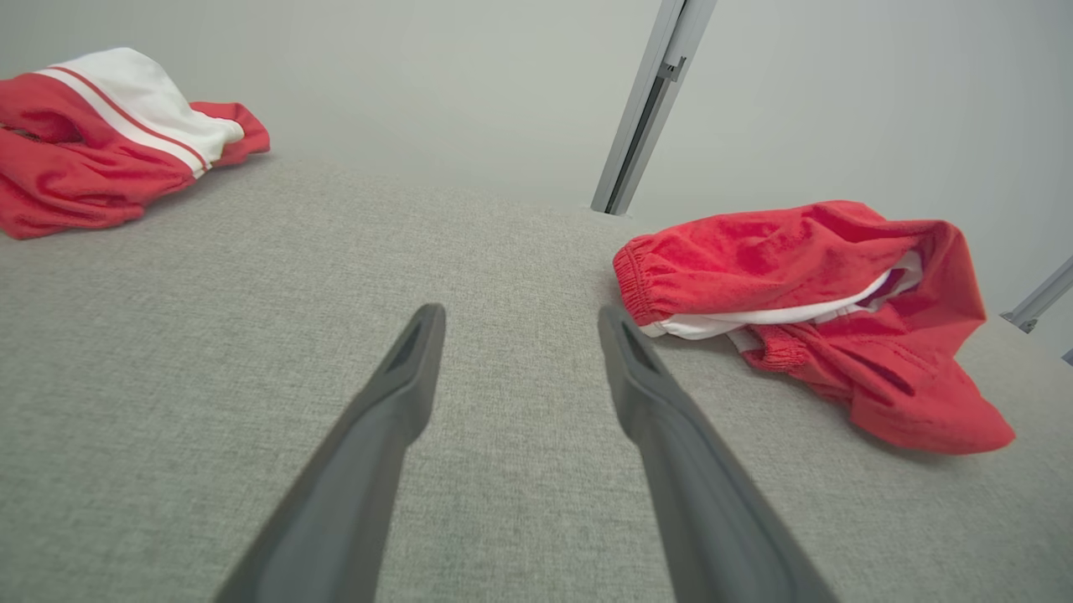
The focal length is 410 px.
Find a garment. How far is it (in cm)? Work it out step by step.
Location: (836, 290)
Edge pixels: (614, 266), (963, 342)
Apparent span = √((963 - 614)² + (342 - 266)²) = 357 px
Real span ≈ 19.5 cm
Distance from the camera = focal length · real span / apparent span = 410 · 19.5 / 357 = 22.4 cm
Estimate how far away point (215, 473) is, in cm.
14.3
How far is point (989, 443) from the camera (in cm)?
20.0
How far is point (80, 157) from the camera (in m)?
0.233
